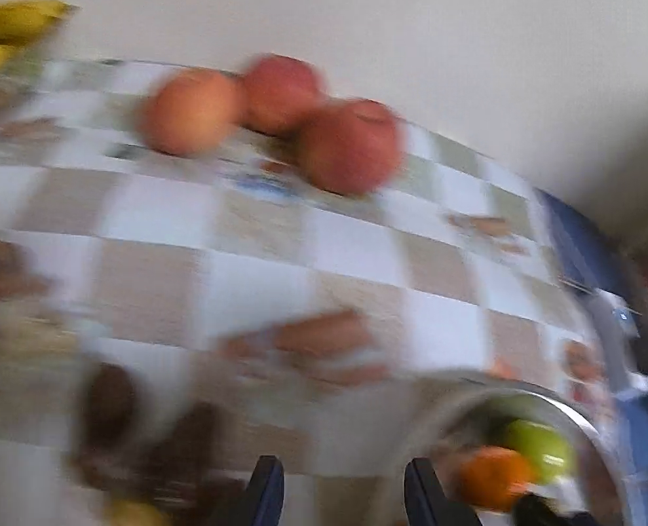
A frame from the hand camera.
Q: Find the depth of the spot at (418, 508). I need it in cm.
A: 8.4 cm
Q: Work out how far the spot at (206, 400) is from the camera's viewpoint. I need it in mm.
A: 183 mm
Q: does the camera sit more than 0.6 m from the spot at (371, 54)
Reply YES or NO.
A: NO
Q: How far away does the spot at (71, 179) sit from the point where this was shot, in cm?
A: 23.3 cm
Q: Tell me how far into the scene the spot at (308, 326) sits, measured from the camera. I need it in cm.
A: 22.3 cm
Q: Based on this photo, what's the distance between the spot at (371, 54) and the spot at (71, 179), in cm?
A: 30.0 cm
